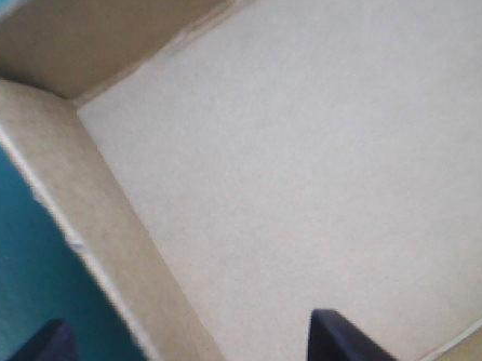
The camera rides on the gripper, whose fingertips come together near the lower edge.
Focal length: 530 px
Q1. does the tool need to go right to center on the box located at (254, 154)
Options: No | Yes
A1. Yes

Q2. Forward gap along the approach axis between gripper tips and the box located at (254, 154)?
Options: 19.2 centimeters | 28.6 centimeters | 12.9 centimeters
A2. 12.9 centimeters

